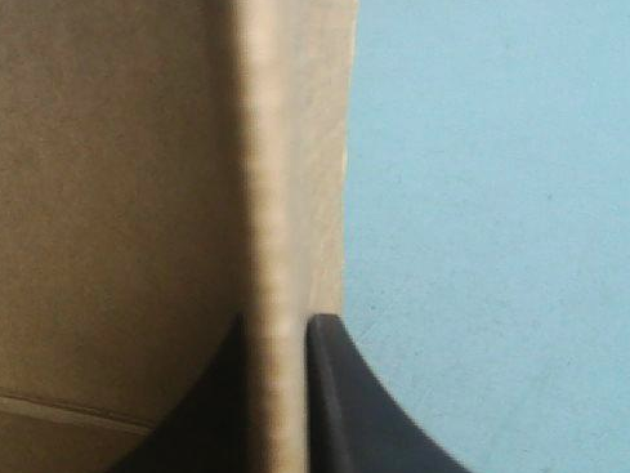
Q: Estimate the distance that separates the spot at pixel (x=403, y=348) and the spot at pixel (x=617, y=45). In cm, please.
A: 22.3
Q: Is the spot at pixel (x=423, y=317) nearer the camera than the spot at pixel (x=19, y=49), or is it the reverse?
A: spot at pixel (x=19, y=49)
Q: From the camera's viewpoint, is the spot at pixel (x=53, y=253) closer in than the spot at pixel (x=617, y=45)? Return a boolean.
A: true
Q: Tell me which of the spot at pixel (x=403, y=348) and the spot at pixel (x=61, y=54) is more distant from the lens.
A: spot at pixel (x=403, y=348)
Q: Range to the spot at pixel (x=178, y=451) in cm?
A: 7.6
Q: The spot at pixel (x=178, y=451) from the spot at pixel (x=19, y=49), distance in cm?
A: 12.0
